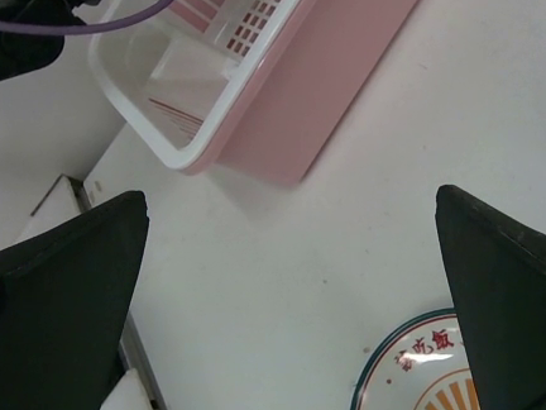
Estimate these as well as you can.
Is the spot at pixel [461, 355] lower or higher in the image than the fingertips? In the image, the spot at pixel [461, 355] appears lower than the fingertips.
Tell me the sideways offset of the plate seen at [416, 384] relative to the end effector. Taken left-right from the claw, the plate seen at [416, 384] is located 8.3cm to the right.
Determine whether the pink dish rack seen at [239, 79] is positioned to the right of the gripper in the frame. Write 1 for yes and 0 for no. 0
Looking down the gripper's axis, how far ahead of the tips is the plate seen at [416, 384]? Looking down the gripper's axis, the fingertips are behind the plate seen at [416, 384] by 1.0cm.
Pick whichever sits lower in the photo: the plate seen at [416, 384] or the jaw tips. The plate seen at [416, 384] is lower in the photo.
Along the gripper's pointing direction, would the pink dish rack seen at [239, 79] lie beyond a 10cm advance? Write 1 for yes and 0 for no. 1
